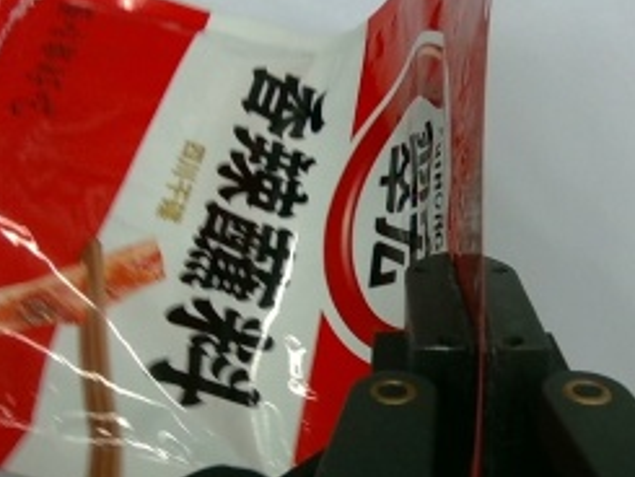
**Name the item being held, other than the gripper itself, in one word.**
Packet

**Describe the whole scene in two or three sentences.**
A glossy red and white packet fills the left and middle of the view, printed with large black Chinese characters and a picture of chopsticks holding a piece of food. Black gripper jaws at the lower right are closed on the packet's edge. The background on the right is a plain pale grey surface.

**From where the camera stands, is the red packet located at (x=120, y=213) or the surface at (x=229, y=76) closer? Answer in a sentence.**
The red packet located at (x=120, y=213) is nearer.

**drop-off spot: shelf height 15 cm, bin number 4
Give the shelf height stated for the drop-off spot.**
15 cm

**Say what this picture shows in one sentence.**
A black gripper is pinching the edge of a shiny red and white packet with black Chinese lettering.

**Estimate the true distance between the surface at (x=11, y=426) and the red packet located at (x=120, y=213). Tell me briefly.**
About 0.056 m apart.

